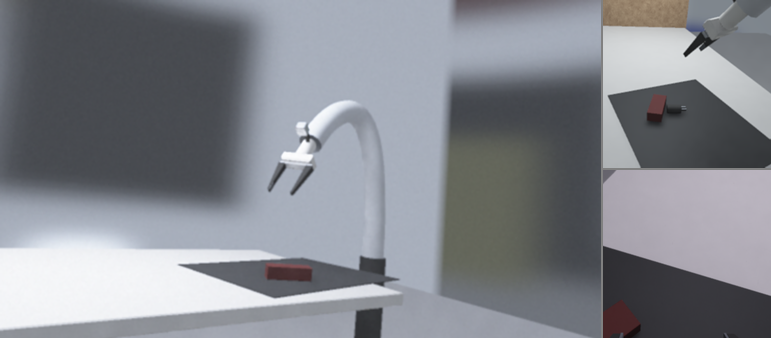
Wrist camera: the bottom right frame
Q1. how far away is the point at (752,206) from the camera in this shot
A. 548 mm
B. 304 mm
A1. A

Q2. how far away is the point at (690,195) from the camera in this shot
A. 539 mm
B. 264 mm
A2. A

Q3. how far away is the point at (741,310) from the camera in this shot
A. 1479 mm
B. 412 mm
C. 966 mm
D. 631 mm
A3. B

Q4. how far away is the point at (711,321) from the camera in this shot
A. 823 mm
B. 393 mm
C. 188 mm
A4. B

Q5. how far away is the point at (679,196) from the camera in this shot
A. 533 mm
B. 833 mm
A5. A

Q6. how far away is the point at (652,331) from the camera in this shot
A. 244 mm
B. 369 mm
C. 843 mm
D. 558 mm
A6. B

